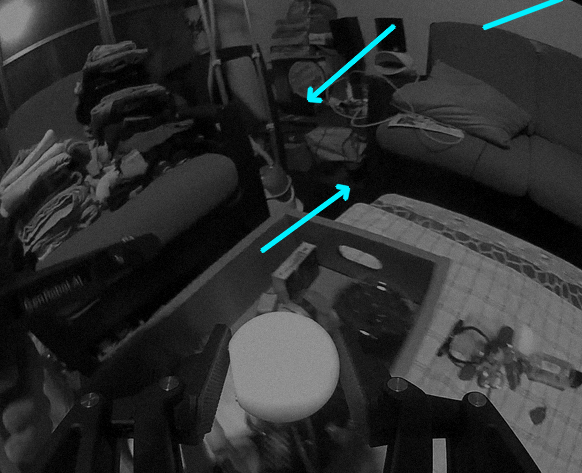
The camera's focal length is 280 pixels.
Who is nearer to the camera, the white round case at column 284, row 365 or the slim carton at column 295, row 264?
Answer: The white round case.
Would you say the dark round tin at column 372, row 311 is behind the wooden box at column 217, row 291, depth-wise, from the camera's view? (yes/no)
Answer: No.
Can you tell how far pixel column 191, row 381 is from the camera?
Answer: 7.2 centimetres.
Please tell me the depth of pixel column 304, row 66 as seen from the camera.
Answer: 135.2 centimetres.
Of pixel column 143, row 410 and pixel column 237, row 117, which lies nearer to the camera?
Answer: Pixel column 143, row 410.
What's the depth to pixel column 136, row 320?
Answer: 74.1 centimetres.
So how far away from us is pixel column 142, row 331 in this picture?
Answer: 24.4 centimetres.
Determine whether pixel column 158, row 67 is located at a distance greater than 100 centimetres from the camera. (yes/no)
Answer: Yes.
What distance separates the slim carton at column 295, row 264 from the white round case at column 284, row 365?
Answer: 25.1 centimetres.
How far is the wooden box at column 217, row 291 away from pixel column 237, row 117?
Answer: 65.1 centimetres.
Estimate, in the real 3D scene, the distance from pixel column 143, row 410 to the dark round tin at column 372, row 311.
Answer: 21.4 centimetres.
